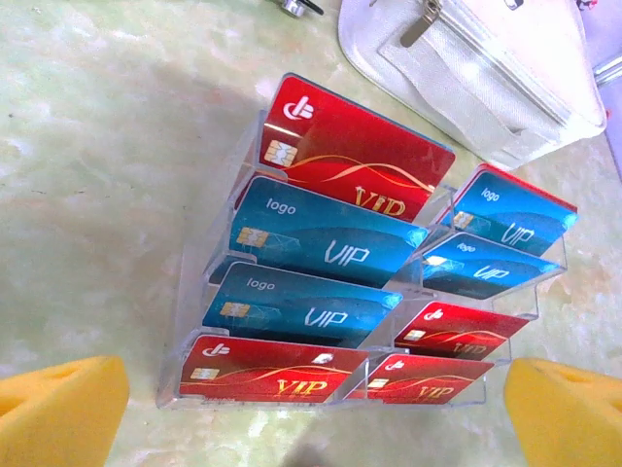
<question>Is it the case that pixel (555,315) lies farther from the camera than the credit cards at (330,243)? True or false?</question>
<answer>True.</answer>
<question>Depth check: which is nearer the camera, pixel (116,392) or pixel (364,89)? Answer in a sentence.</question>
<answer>Pixel (116,392) is in front.</answer>
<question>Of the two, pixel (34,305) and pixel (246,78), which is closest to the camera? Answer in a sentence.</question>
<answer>Pixel (34,305) is nearer.</answer>
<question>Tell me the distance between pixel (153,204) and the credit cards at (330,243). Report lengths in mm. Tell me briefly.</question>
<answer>Approximately 104 millimetres.</answer>
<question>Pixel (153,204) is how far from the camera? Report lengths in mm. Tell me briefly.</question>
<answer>Estimated at 204 millimetres.</answer>
